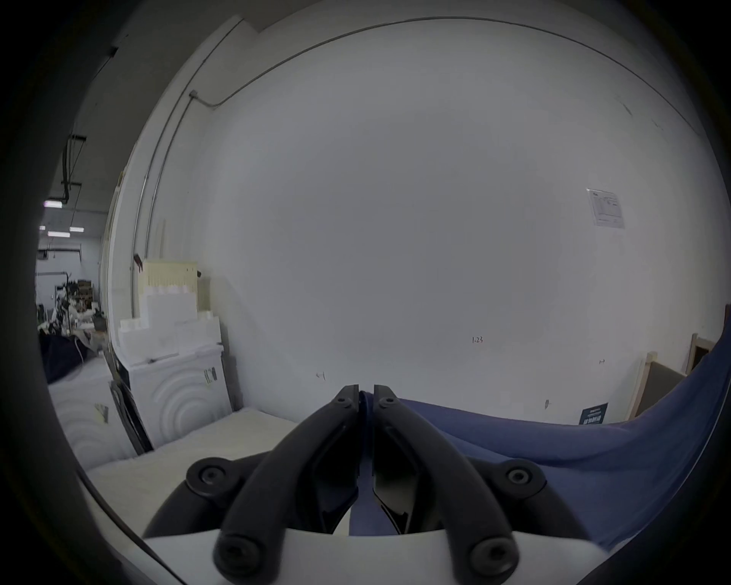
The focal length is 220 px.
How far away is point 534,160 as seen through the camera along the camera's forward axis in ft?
1.886

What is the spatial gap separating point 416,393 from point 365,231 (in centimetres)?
66.1

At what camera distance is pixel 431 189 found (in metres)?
0.726

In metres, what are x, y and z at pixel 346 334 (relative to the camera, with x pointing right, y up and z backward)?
(-0.080, -0.170, -0.861)

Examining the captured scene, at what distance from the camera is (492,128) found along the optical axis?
2.031ft

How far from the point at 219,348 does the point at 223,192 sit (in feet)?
3.264

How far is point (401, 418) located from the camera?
3.07 inches

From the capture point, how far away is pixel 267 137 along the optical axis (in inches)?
38.73

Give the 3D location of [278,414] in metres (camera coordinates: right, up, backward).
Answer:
(-0.492, -0.680, -1.018)

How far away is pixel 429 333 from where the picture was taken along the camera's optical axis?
0.751 meters

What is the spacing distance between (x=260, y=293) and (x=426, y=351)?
0.837 meters

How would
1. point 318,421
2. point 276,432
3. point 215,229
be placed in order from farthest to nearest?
1. point 215,229
2. point 276,432
3. point 318,421

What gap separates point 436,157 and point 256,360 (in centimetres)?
130.9

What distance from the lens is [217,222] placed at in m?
1.154

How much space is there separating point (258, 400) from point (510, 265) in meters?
1.422

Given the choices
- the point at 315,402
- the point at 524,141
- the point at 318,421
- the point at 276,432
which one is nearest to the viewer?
the point at 318,421

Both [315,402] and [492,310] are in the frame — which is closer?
[492,310]

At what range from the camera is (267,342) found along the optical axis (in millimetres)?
1016

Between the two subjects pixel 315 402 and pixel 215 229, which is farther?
pixel 215 229

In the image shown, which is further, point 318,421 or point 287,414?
point 287,414

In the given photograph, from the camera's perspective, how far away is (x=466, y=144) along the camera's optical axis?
664 millimetres

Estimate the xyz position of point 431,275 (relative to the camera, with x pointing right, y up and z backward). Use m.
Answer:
(0.230, 0.064, -0.744)

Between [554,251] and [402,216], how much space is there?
600mm
